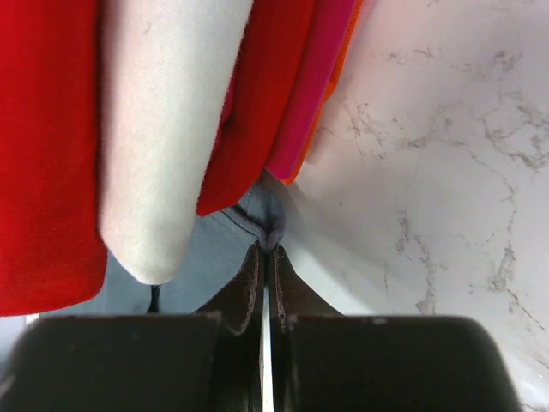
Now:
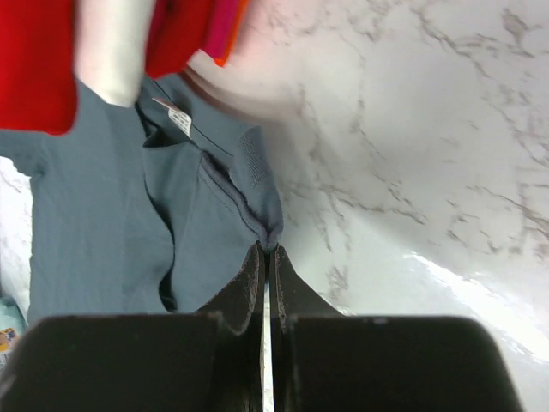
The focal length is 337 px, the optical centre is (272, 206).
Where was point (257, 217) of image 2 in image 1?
moved
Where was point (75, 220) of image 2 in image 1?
hidden
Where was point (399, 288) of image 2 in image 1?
out of view
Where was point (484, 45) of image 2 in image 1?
out of view
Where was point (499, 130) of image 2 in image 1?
out of view
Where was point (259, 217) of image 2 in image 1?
moved
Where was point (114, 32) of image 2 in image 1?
[154, 195]
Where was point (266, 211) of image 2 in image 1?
moved
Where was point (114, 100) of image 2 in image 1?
[151, 279]
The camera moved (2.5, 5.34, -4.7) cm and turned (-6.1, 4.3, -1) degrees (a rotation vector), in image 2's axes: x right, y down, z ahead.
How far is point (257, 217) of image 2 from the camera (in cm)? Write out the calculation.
In image 1: it moved, so can't triangulate
Depth ≈ 15.5 cm
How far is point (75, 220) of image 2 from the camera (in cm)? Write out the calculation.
In image 1: hidden, so can't triangulate
Depth ≈ 35.4 cm
